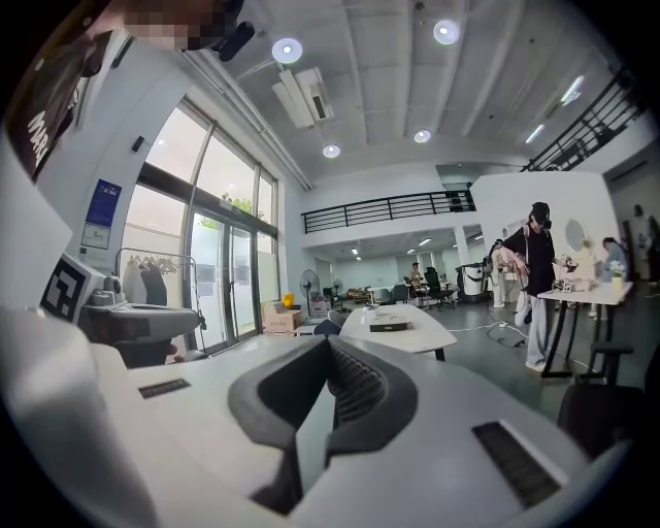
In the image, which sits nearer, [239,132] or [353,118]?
[239,132]

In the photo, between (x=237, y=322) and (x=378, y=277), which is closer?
(x=237, y=322)

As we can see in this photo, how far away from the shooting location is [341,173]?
5.312 metres

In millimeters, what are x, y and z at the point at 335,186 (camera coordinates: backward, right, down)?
(-5402, 201, -2738)

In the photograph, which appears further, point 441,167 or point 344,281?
point 344,281

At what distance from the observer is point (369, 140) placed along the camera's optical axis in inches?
188.02

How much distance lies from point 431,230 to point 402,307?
13.397ft

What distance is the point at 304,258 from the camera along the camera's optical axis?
5.309 m

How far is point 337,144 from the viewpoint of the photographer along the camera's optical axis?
15.910 feet

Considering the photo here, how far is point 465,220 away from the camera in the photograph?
12.876ft

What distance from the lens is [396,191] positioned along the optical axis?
4780mm

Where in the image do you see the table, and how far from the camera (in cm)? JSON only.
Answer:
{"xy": [407, 337], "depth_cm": 74.0}

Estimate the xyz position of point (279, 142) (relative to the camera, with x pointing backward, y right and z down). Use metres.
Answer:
(-3.317, -1.296, -3.021)

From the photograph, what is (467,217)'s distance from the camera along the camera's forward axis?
3909 millimetres

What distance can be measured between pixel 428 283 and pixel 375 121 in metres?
5.327

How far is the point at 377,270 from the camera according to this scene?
25.425ft

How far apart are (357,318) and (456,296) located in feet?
15.068

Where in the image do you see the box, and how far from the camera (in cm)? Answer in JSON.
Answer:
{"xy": [390, 326], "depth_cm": 88.3}

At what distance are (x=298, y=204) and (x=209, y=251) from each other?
12.001 ft
